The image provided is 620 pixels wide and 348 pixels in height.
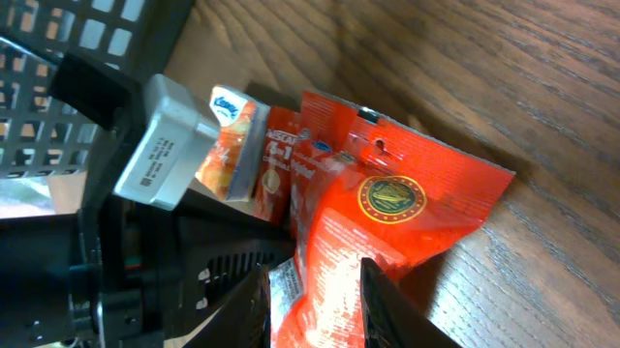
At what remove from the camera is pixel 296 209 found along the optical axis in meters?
0.18

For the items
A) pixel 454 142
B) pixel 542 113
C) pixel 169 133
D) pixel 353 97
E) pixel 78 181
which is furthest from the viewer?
pixel 78 181

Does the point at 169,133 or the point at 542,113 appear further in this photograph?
the point at 542,113

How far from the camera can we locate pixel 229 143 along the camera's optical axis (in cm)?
21.8

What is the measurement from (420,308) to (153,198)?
13.9cm

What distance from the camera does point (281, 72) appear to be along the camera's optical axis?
23.1 centimetres

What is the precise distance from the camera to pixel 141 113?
4.41 inches

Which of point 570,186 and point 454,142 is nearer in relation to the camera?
point 570,186

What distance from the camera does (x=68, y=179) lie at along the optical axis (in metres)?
0.53

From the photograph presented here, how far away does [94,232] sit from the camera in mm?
127

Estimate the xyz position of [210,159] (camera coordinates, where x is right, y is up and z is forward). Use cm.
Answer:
(-7.0, 1.0, 22.9)

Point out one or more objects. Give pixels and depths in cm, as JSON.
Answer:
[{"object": "tissue pack", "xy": [228, 136], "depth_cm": 21.8}, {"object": "crumpled packet", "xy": [387, 222], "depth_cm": 13.2}]

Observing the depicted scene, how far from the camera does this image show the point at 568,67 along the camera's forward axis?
0.13m

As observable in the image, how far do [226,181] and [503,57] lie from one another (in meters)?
0.18

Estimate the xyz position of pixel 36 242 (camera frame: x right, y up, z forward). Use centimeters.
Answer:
(-11.1, -2.9, 12.7)

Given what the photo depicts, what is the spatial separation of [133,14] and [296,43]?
162 mm

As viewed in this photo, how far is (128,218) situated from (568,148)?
0.631 ft

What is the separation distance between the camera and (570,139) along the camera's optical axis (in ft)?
0.42
